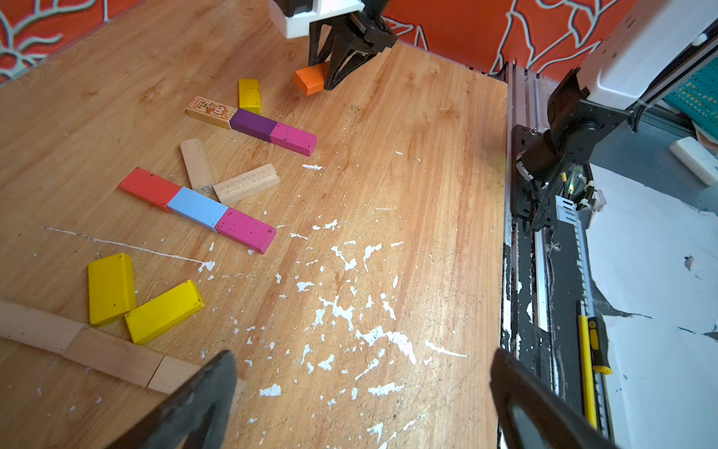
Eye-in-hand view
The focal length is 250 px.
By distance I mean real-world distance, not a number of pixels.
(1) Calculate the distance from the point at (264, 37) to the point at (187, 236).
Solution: 38.8 centimeters
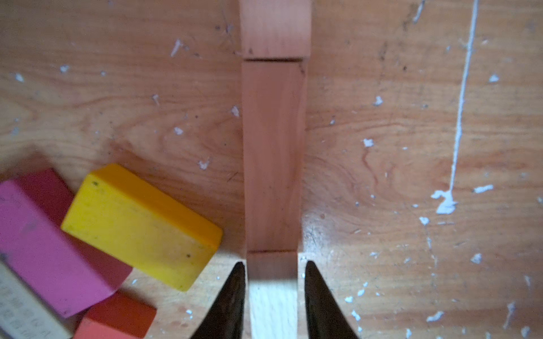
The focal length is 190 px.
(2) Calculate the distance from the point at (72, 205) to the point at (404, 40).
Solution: 15.2 centimeters
